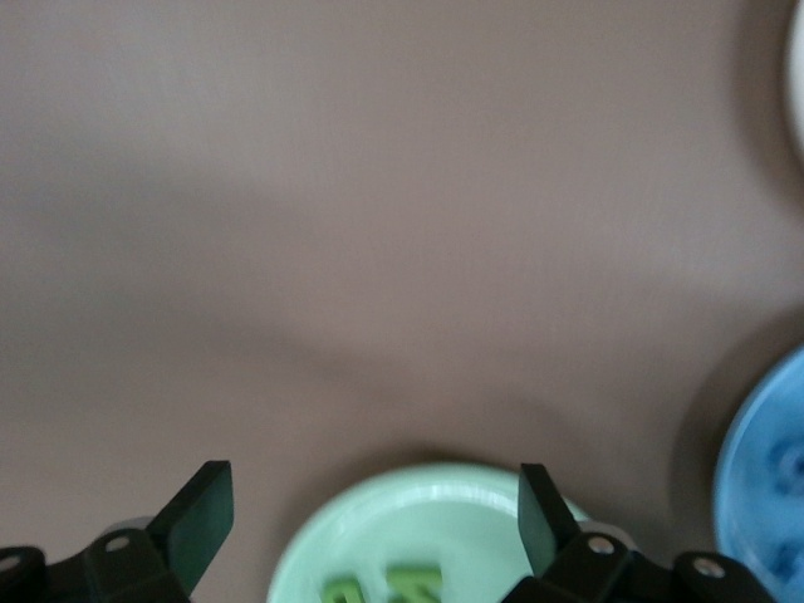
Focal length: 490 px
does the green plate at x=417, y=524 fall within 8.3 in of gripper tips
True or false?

True

